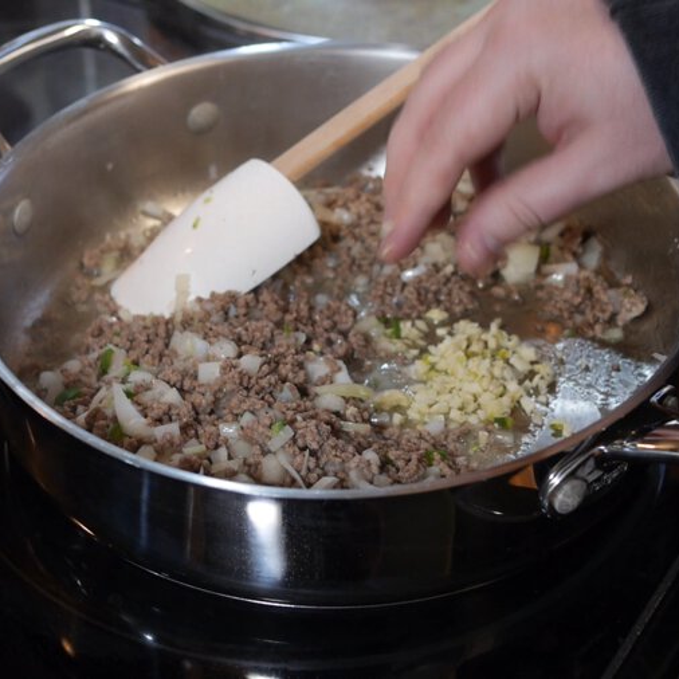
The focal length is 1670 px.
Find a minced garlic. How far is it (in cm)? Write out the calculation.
Pixel: (477, 376)
Opposite edges: (409, 387), (550, 367)
Apparent size = √((550 - 409)² + (387 - 367)²) = 142 px
True size ≈ 5.4 cm
Depth = focal length × true size / apparent size = 1670 × 5.4 / 142 = 63.5 cm
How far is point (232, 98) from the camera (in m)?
0.723
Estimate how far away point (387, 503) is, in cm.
50.9
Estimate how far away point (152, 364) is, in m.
0.633
